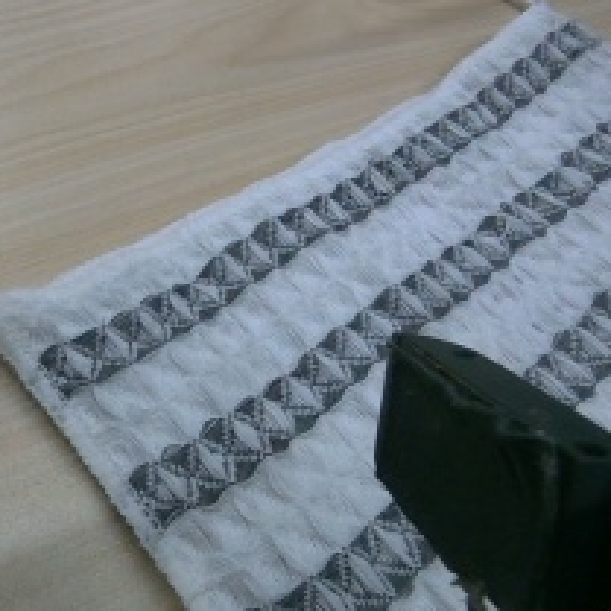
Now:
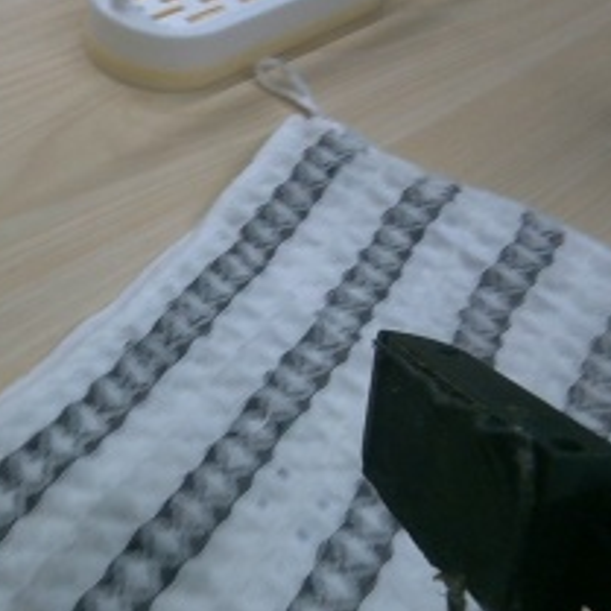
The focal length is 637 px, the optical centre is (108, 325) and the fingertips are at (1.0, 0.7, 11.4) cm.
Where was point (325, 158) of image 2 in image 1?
[567, 42]
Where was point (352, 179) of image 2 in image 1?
[593, 64]
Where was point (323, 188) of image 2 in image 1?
[563, 68]
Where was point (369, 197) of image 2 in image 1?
out of view
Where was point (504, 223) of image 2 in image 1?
out of view
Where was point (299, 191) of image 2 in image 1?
[539, 68]
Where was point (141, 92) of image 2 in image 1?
out of view
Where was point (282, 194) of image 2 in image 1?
[522, 68]
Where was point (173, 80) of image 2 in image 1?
out of view
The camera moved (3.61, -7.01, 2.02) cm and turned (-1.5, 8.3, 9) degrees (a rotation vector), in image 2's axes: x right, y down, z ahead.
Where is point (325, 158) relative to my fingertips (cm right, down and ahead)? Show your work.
Match in image 1: (567, 42)
Lens distortion: small
Corrected for the turn = (567, 42) rotated by (1.5, -8.3, -9) degrees = (398, -11)
Disparity in y = -11 − 158 = -169 px
Pixels from centre = -11 − 325 = -336 px
Depth = (focal length × move down − pixels from centre × move ahead) ÷ disparity = (637 × (-7.01) − (-336) × 2.02) ÷ (-169) = (-4465.37 − (-678.72)) ÷ (-169) = -3786.65 ÷ (-169) = 22.4 cm
Right of the camera = (x − centre x) × depth ÷ focal length = (325 − 108) × 22.4 ÷ 637 = 7.6 cm
Down from the camera = (y − centre y) × depth ÷ focal length = (158 − 325) × 22.4 ÷ 637 = -5.9 cm
Offset = (right, down, depth) − fingertips = (7.6, -5.9, 22.4) − (1.0, 0.7, 11.4) = (6.6, -6.6, 11.0) cm
Between the fingers? no
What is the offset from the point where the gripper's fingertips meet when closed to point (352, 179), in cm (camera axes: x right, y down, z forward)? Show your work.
Match in image 1: (593, 64)
Lens distortion: small
Corrected for the turn = (593, 64) rotated by (1.5, -8.3, -9) degrees = (423, 7)
Disparity in y = 7 − 179 = -172 px
Pixels from centre = 7 − 325 = -318 px
Depth = (focal length × move down − pixels from centre × move ahead) ÷ disparity = (637 × (-7.01) − (-318) × 2.02) ÷ (-172) = (-4465.37 − (-642.36)) ÷ (-172) = -3823.01 ÷ (-172) = 22.2 cm
Right of the camera = (x − centre x) × depth ÷ focal length = (352 − 108) × 22.2 ÷ 637 = 8.5 cm
Down from the camera = (y − centre y) × depth ÷ focal length = (179 − 325) × 22.2 ÷ 637 = -5.1 cm
Offset = (right, down, depth) − fingertips = (8.5, -5.1, 22.2) − (1.0, 0.7, 11.4) = (7.5, -5.8, 10.8) cm
Between the fingers? no
